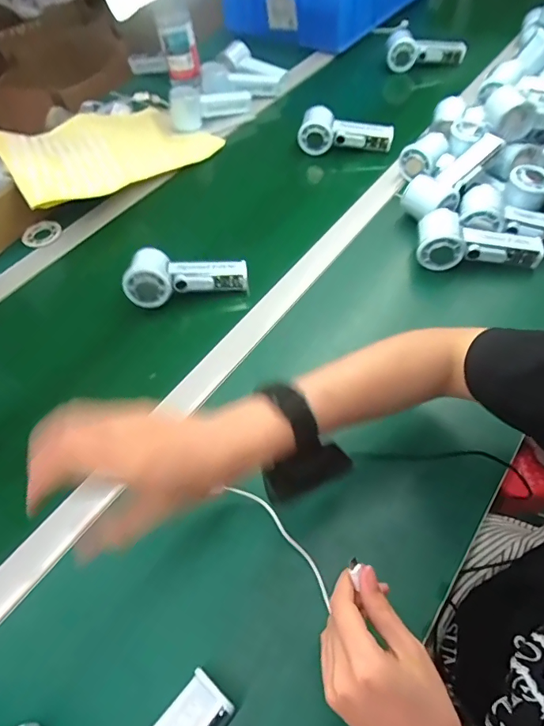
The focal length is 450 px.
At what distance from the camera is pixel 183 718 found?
32.5 centimetres

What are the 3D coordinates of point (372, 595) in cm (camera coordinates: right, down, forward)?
(6.7, 15.5, 30.1)

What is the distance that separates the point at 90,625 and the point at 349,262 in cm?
48.0

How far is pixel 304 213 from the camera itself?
0.986 metres

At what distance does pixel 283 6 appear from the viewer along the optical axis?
1.035 meters

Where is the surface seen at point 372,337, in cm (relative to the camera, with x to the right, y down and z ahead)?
(13.5, -3.5, 60.8)

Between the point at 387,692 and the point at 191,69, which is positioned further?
the point at 191,69

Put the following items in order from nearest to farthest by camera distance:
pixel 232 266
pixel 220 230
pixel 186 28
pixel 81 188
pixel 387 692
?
pixel 387 692 < pixel 232 266 < pixel 81 188 < pixel 186 28 < pixel 220 230

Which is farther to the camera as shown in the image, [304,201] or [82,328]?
[304,201]

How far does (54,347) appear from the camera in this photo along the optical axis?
1.980ft

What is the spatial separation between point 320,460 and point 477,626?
266 mm

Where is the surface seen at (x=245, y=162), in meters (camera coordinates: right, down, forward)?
(-0.056, -0.424, 0.952)

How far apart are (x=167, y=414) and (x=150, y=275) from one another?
285mm

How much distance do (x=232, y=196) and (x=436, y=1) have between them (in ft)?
2.444

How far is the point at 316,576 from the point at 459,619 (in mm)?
181

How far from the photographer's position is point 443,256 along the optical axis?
57.6cm

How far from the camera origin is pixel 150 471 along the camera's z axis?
284 mm

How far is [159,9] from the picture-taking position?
84.6 centimetres

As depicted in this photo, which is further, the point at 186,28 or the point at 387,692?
the point at 186,28

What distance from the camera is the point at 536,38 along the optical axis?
2.419 feet

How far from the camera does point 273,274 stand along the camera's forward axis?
48.08 inches

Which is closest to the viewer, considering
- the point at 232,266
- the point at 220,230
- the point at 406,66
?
the point at 232,266

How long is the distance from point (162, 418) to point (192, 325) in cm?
32.2
